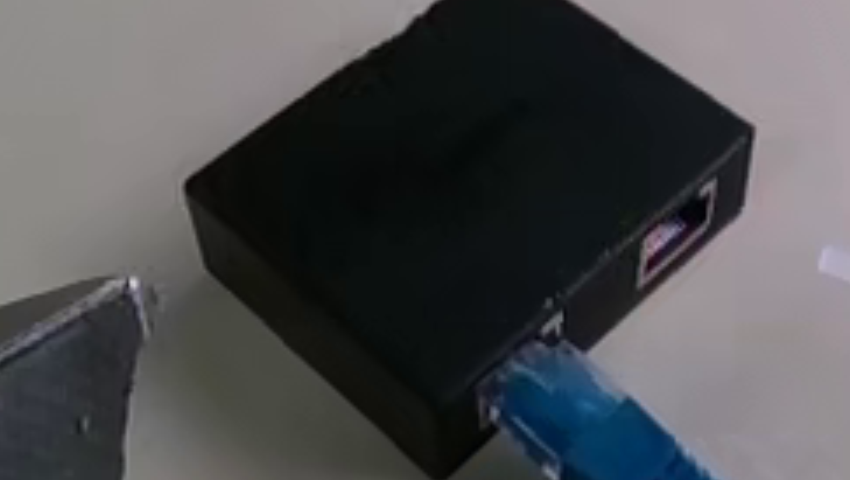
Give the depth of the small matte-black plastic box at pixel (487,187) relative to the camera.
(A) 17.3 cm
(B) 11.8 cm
A
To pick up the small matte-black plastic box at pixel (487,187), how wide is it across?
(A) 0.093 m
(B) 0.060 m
B
